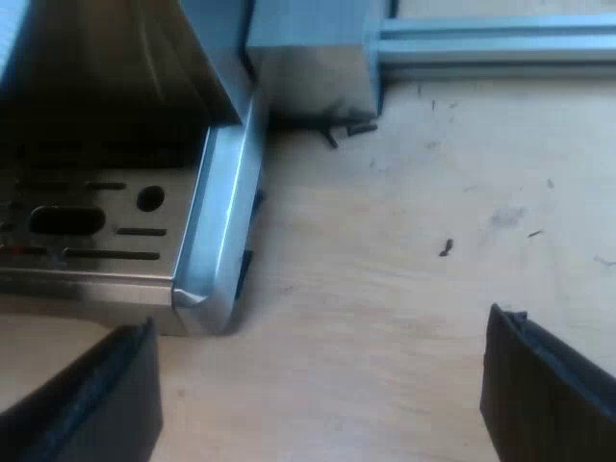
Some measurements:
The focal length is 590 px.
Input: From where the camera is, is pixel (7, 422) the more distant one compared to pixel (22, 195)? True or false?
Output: false
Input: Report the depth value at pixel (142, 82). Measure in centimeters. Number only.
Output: 37.1
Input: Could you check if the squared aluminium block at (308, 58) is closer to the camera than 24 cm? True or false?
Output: false
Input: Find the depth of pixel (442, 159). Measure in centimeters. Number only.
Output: 42.0
